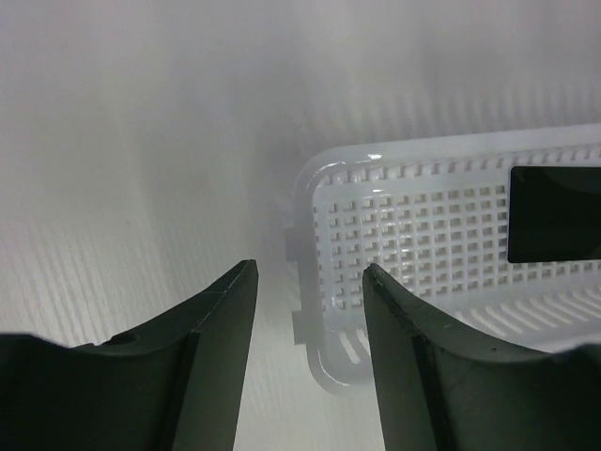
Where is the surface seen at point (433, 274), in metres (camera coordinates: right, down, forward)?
(0.069, 0.026, 0.197)

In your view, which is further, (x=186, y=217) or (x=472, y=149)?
(x=472, y=149)

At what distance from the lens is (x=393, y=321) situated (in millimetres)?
95

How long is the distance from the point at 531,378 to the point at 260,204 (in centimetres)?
14.8

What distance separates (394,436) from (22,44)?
0.20m

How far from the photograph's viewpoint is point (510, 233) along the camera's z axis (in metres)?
0.20

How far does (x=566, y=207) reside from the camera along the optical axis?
0.21m

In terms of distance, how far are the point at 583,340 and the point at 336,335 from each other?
0.512 feet

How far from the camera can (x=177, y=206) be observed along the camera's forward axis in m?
0.17

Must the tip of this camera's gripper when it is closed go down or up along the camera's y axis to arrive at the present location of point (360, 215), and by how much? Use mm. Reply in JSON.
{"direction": "up", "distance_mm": 24}

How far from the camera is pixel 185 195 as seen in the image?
6.79 inches

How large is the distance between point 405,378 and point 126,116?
15.6 cm

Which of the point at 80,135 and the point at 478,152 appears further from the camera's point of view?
the point at 478,152

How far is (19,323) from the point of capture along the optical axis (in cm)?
16.6

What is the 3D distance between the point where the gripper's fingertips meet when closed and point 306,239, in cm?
3.7

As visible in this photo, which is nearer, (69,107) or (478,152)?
(69,107)

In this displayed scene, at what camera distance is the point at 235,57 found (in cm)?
16.9

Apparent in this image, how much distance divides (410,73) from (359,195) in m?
0.07

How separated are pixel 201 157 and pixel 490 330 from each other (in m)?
0.18

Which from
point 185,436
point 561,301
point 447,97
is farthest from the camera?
point 561,301

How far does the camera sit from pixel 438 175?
19.2 centimetres

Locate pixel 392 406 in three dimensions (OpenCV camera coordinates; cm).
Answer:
(2.3, 4.8, 9.7)

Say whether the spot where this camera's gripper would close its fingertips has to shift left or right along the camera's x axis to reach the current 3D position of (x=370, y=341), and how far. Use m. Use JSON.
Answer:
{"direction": "right", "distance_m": 0.023}

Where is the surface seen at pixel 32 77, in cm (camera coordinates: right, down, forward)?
(-11.8, -6.4, 15.6)

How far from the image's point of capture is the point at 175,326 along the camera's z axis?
0.08 m

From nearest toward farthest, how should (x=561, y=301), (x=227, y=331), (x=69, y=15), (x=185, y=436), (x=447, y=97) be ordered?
(x=185, y=436)
(x=227, y=331)
(x=69, y=15)
(x=447, y=97)
(x=561, y=301)

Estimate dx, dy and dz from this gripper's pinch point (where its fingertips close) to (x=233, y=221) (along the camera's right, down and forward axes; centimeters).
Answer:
(-3.6, -2.1, 2.8)
